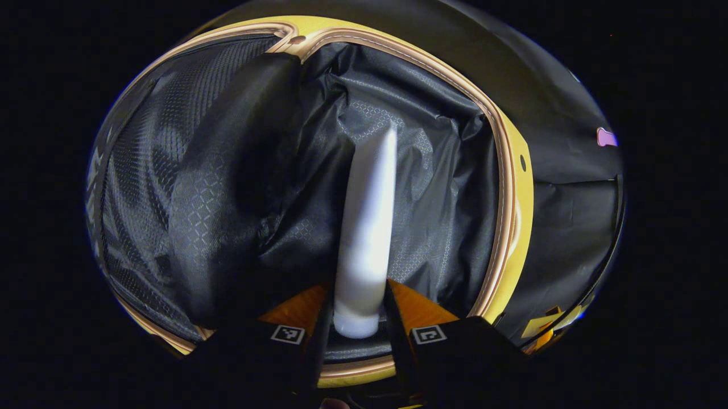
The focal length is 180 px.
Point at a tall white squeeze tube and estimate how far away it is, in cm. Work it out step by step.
Pixel: (365, 242)
Opposite edges: (342, 228), (391, 234)
Size in the image = √((391 - 342)² + (234 - 228)²) = 49 px
True size ≈ 3.3 cm
Distance from the camera = focal length × true size / size in the image = 180 × 3.3 / 49 = 12.1 cm
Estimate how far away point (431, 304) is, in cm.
9.6
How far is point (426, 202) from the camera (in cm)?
16.8
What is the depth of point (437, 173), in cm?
17.1
